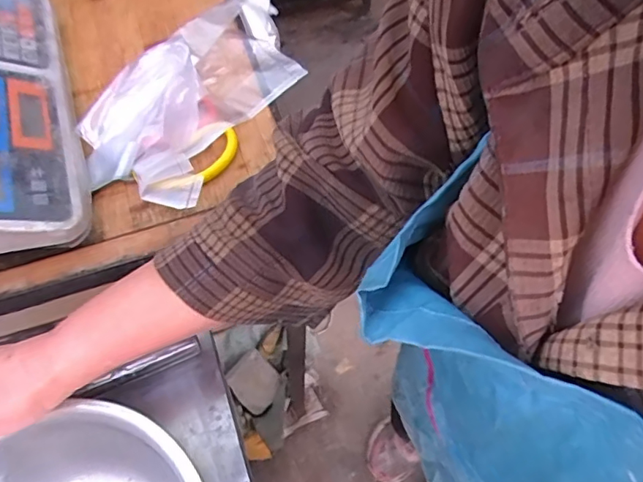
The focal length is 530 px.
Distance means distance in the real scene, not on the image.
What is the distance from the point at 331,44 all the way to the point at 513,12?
170.3 centimetres

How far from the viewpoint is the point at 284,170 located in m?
0.32

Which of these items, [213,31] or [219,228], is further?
[213,31]

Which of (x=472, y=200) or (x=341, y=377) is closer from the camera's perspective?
(x=472, y=200)

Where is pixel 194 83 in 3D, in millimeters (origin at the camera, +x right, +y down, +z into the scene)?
(-112, -139, 455)

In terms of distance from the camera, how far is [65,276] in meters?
0.41

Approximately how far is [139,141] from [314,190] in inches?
7.18

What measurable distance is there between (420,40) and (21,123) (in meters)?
0.35

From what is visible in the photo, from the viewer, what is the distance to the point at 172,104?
0.43 meters

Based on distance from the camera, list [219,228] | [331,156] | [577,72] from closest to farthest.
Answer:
[577,72] < [331,156] < [219,228]

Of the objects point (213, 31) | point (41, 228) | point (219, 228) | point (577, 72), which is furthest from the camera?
point (213, 31)

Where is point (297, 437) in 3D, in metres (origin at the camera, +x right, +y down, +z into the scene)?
(-0.053, 0.419, 1.128)

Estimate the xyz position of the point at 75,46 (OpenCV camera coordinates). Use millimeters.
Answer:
(-248, -196, 516)

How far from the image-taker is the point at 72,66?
0.50m

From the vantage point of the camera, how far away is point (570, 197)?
0.581 feet

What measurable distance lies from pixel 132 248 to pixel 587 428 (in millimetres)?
339

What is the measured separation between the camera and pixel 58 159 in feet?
1.39

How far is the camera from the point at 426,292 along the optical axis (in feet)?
0.83

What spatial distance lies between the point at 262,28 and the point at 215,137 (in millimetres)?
473

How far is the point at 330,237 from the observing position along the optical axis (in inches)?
13.06

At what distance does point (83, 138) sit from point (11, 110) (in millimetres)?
59

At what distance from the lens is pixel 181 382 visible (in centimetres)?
44.5

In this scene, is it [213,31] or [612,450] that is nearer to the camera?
[612,450]
